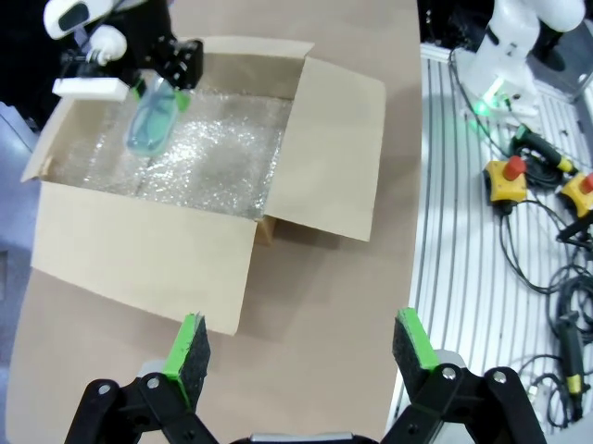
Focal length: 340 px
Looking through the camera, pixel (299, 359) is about 15.7 inches away.
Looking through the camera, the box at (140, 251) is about 14.4 inches away.
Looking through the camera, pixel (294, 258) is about 17.5 inches away.
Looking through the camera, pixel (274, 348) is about 16.0 inches away.
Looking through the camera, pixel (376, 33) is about 23.8 inches away.
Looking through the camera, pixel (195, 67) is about 13.6 inches away.
